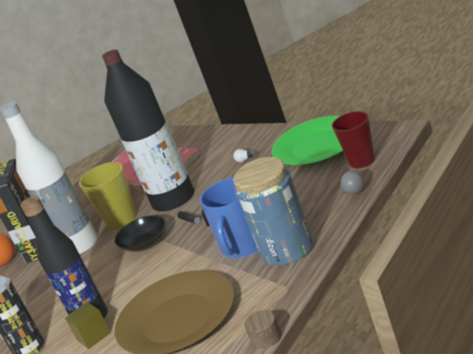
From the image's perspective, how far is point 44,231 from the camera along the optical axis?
136.9 centimetres

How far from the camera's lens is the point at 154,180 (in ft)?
5.421

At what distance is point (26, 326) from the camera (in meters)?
1.403

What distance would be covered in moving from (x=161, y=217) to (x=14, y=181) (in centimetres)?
28.0

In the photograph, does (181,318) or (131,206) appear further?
(131,206)

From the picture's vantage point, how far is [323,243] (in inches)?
56.25

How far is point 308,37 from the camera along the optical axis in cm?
469.7

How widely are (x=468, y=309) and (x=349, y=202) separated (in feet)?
1.471

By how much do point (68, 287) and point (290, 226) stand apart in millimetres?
358

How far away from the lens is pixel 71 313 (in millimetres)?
1405

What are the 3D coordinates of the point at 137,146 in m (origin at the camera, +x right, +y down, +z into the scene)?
(-0.178, -0.055, 1.619)

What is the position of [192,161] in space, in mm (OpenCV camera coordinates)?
(-89, -32, 1824)

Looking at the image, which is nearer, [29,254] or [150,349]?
[150,349]

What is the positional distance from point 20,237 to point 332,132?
61.7cm

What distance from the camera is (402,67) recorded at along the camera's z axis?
4.028 meters

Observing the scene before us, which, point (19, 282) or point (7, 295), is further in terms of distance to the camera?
point (19, 282)

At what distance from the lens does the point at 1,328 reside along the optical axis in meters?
1.392
